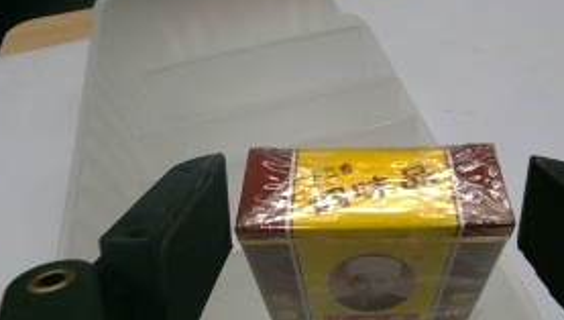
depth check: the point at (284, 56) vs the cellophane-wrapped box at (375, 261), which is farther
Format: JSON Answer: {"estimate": "point at (284, 56)"}
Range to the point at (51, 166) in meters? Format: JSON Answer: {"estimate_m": 0.294}
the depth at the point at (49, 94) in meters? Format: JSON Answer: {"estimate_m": 0.344}
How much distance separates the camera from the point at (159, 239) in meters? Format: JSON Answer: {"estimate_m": 0.069}
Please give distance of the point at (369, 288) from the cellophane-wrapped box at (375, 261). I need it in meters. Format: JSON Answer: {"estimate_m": 0.014}
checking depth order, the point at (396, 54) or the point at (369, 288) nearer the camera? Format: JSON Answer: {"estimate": "point at (369, 288)"}
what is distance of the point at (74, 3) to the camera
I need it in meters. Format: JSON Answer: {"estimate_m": 1.415}
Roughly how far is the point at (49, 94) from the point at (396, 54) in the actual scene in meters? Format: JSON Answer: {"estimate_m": 0.257}
